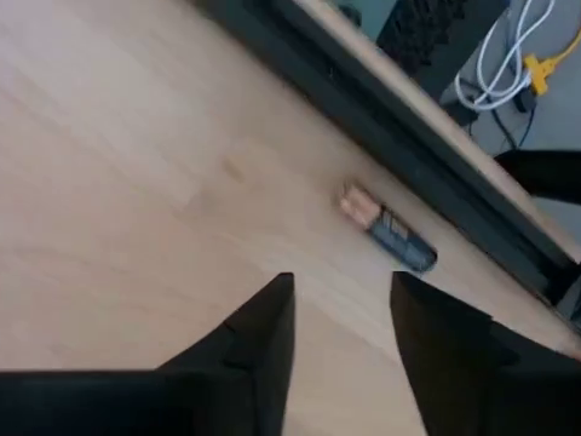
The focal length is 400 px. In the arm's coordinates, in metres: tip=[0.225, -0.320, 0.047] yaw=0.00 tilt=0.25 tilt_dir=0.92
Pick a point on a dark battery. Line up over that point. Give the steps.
Dark battery: at (369, 212)
Spot straight below the gripper: (316, 247)
Error right in the picture ≈ 0.021 m
Error up in the picture ≈ 0.013 m
Picture right, in the arm's axes = (cos(yaw), sin(yaw)) = (cos(0.00), sin(0.00)) = (1.000, 0.000)
Picture up, in the arm's axes = (-sin(yaw), cos(yaw)) = (0.000, 1.000)
Move = error right × picture right + error up × picture up = 0.021 × (1.000, 0.000) + 0.013 × (0.000, 1.000) = (0.021, 0.013) m
New position = tip + move = (0.225, -0.320) + (0.021, 0.013) = (0.246, -0.307) m
Length of the move = √(0.021² + 0.013²) = 0.025 m
Already lined up (within 0.02 m)? 0.025 ≥ 0.02, so no
